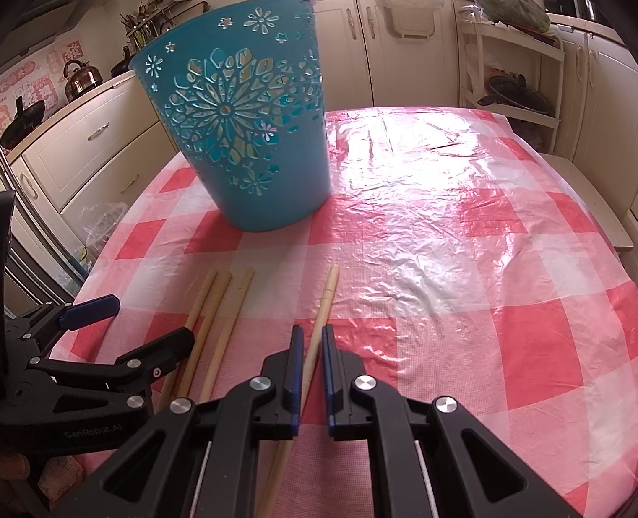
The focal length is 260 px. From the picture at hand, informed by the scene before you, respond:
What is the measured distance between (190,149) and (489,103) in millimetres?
843

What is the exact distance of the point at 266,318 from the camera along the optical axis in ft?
0.469

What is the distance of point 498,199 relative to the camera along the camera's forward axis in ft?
0.559

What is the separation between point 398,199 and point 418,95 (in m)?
0.971

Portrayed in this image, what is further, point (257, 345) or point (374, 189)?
point (374, 189)

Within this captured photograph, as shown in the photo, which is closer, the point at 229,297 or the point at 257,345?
the point at 257,345

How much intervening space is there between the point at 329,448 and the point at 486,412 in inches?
2.88

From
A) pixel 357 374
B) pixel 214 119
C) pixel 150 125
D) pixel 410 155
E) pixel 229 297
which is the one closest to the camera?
pixel 357 374

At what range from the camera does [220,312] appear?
0.151 meters

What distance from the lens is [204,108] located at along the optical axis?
0.114 m

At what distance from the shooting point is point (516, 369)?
0.090 metres

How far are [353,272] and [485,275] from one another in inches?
3.24

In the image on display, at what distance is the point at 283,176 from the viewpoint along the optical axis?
0.531ft

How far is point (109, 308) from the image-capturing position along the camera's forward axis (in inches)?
6.17

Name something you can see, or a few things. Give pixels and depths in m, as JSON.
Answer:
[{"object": "table", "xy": [460, 250], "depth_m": 0.147}, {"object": "single chopstick", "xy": [327, 293], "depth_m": 0.143}]

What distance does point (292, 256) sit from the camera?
6.78 inches

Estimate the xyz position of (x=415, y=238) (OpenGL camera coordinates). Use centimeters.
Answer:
(6.4, 1.4, -16.1)

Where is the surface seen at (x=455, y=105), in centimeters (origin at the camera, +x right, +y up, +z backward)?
(57.0, 65.0, -82.5)
